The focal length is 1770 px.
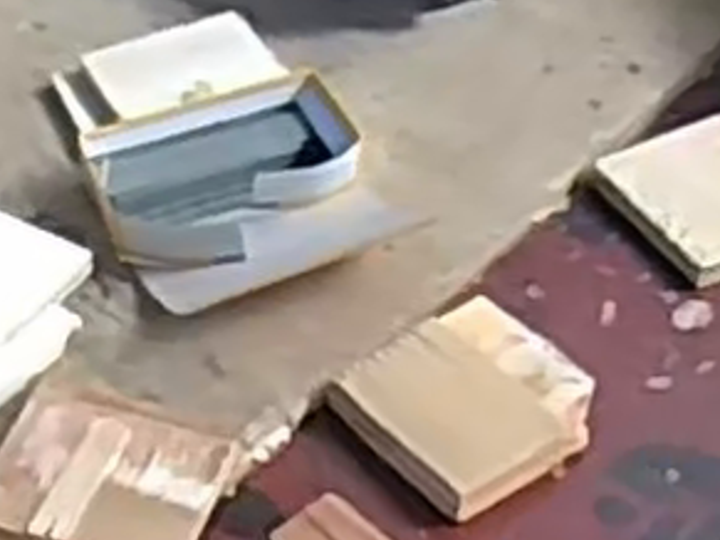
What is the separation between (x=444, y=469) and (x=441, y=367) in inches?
2.14

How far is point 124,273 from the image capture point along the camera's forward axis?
80.8 cm

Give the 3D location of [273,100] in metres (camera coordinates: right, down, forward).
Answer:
(-0.042, -0.083, 0.867)

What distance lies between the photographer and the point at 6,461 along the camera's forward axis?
2.341 feet

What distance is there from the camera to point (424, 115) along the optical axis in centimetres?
89.5

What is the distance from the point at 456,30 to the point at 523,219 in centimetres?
13.6

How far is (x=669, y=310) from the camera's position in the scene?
82.2cm

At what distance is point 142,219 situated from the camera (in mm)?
813

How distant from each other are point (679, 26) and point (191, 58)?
25.9cm

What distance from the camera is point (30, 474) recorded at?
0.71 m

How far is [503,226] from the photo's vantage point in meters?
0.85

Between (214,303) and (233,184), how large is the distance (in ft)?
0.22

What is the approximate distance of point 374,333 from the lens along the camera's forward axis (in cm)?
79.1

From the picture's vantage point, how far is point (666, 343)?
2.654 ft

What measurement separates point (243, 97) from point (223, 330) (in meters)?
0.14

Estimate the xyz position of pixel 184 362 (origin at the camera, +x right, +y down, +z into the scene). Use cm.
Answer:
(-7.6, 4.0, 76.9)

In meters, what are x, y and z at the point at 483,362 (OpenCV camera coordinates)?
(0.052, 0.040, 0.767)
